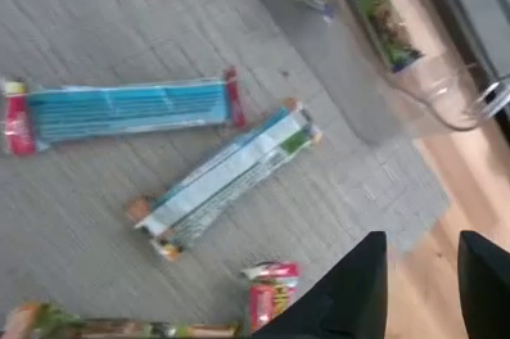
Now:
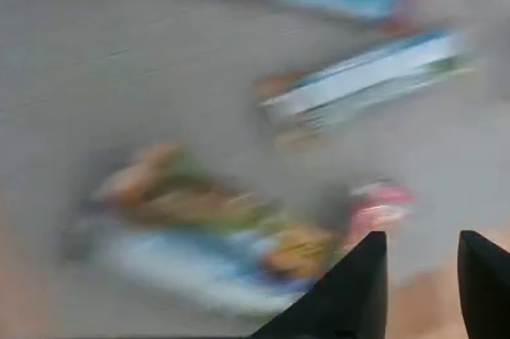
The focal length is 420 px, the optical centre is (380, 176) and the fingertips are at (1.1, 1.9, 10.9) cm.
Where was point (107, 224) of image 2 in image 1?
out of view
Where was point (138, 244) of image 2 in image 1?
out of view
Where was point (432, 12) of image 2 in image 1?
[270, 99]
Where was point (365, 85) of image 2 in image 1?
[228, 180]
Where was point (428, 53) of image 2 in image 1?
[279, 133]
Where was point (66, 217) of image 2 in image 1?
out of view
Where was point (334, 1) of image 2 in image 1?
[173, 119]
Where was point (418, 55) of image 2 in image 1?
[270, 138]
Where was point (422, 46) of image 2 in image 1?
[271, 129]
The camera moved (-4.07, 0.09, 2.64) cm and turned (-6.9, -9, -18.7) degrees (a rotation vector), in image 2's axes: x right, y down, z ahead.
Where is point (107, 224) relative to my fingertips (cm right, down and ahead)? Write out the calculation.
Same point in image 1: out of view, so can't triangulate
Estimated depth ≈ 22.7 cm
Right of the camera = (x − centre x) × depth ÷ focal length = (107 − 380) × 22.7 ÷ 420 = -14.8 cm
Down from the camera = (y − centre y) × depth ÷ focal length = (224 − 176) × 22.7 ÷ 420 = 2.6 cm
From the fingertips = (right, down, depth) − fingertips = (-14.8, 2.6, 22.7) − (1.1, 1.9, 10.9) = (-15.9, 0.7, 11.8) cm
Would closing now pinch that exact spot? no
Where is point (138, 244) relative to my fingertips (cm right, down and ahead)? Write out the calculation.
Same point in image 1: out of view, so can't triangulate
Estimated depth ≈ 22.8 cm
Right of the camera ≈ -13.3 cm
Down from the camera ≈ 3.7 cm
From the fingertips = (right, down, depth) − fingertips = (-13.3, 3.7, 22.8) − (1.1, 1.9, 10.9) = (-14.4, 1.8, 11.9) cm
Would closing now pinch that exact spot? no
